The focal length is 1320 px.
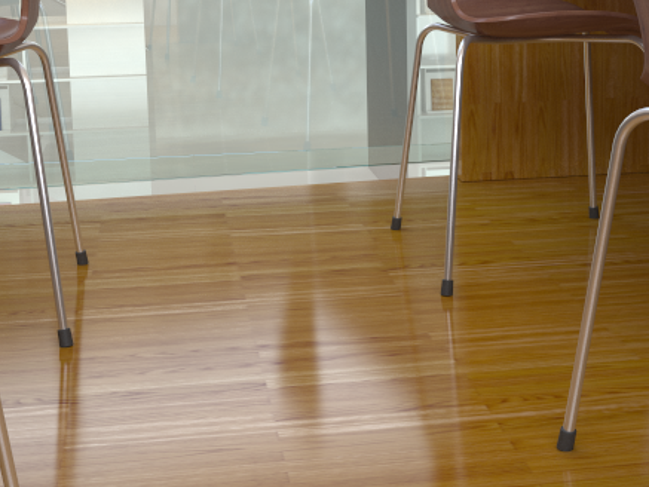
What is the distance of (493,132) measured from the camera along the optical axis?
105 inches

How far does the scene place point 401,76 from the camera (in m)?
2.65

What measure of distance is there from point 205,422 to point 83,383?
8.1 inches

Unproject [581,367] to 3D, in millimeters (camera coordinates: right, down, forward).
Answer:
(258, 124, 1324)

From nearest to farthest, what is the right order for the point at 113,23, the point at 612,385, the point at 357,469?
the point at 357,469 < the point at 612,385 < the point at 113,23

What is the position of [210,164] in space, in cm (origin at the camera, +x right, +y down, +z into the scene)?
(-23, -16, 261)

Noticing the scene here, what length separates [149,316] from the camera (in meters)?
1.85

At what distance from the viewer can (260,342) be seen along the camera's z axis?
1727mm

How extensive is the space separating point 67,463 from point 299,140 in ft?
4.43

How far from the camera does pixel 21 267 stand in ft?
6.95

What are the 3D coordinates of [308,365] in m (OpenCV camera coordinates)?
(-0.02, 0.15, 1.64)

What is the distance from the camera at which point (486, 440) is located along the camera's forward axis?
4.58 feet

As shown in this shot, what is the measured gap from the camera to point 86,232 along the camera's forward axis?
234cm

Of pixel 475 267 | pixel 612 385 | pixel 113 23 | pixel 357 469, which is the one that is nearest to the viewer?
pixel 357 469

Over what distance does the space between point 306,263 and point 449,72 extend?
74cm

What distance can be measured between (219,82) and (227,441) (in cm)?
128

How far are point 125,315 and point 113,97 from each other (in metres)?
0.79

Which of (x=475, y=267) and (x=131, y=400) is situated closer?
(x=131, y=400)

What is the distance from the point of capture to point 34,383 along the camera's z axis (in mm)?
1605

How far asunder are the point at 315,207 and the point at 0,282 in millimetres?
662

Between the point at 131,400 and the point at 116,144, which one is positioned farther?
the point at 116,144

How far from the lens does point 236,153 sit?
2.62 metres

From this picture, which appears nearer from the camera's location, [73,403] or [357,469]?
[357,469]
